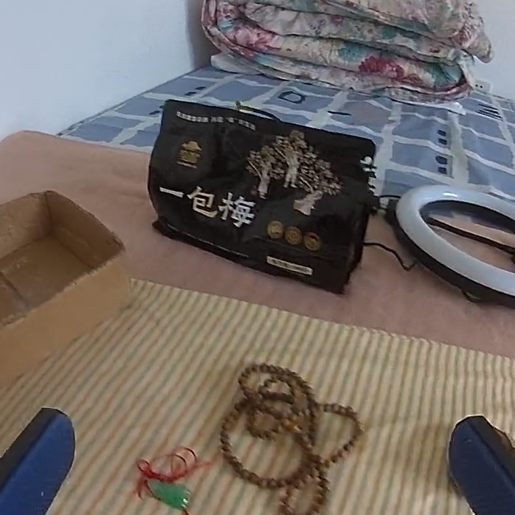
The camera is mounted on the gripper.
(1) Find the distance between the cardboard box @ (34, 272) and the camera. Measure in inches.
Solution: about 17.1 inches
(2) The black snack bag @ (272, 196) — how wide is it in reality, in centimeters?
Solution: about 15.0 centimeters
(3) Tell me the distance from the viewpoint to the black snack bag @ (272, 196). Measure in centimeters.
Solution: about 44.1 centimeters
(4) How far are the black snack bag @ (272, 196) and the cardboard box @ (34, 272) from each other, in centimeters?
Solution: about 25.9 centimeters
